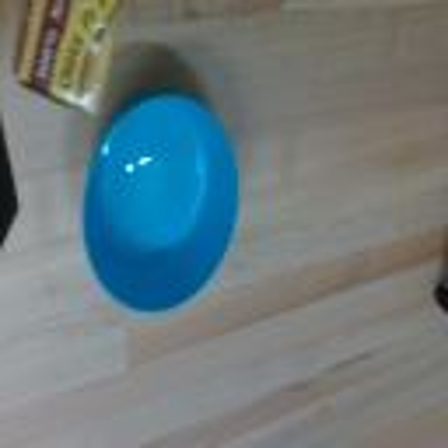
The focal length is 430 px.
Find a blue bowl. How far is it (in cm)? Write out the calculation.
Pixel: (162, 201)
Endpoints: (85, 203), (236, 203)
Apparent size = 236 - 85 = 151 px
Physical size ≈ 13.7 cm
Depth = focal length * physical size / apparent size = 430 * 13.7 / 151 = 39.0 cm
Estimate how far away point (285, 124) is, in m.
0.421
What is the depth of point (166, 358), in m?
0.471
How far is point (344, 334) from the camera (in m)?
0.538
